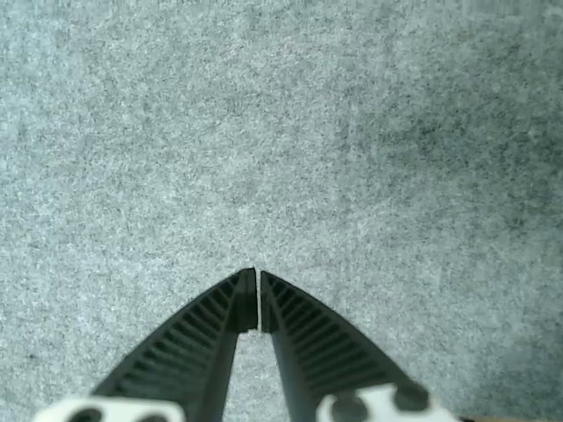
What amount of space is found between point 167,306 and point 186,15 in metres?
0.18

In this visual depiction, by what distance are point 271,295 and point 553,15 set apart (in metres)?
0.19

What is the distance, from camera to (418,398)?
7.4 cm

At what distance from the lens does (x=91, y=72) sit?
0.25m

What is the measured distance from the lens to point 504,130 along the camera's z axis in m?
0.20

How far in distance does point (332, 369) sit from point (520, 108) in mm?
176

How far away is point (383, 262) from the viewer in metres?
0.22

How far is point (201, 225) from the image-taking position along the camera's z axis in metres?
0.24

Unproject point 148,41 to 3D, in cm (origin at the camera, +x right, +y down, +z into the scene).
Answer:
(-8.0, -10.4, 24.3)

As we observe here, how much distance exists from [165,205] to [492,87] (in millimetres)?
193

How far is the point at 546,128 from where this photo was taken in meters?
0.19

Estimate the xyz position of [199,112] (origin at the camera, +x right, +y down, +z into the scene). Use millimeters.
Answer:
(-48, -60, 239)

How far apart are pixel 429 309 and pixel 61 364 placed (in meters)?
0.25

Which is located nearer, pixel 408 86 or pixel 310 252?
pixel 408 86

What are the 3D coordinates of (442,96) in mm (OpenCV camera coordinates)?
(83, -60, 205)

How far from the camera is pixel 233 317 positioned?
112 mm

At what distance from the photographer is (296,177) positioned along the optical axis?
0.744ft

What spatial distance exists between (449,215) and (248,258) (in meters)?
0.11

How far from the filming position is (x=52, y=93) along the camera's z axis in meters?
0.26

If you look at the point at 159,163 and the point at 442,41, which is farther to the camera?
the point at 159,163

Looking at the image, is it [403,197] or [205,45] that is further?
[205,45]
